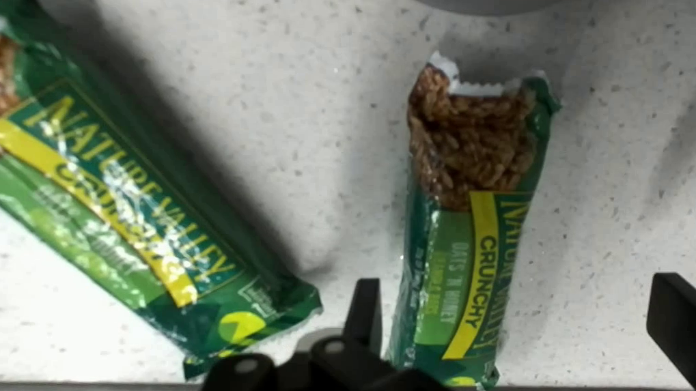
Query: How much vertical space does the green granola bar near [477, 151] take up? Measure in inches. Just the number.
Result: 1.0
